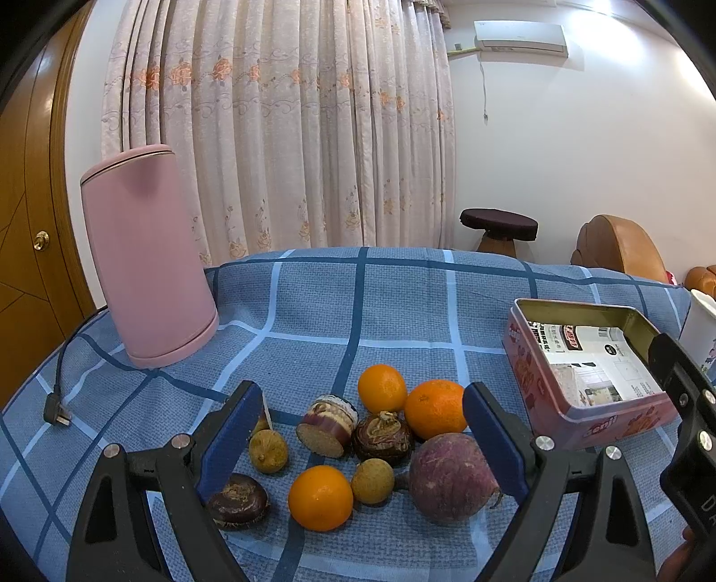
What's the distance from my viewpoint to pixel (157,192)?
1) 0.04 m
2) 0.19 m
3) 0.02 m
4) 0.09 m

2

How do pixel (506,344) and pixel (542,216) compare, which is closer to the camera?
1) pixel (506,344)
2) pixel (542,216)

1

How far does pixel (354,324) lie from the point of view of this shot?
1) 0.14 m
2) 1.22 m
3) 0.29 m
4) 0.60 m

3

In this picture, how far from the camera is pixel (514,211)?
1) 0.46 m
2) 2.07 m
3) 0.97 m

2

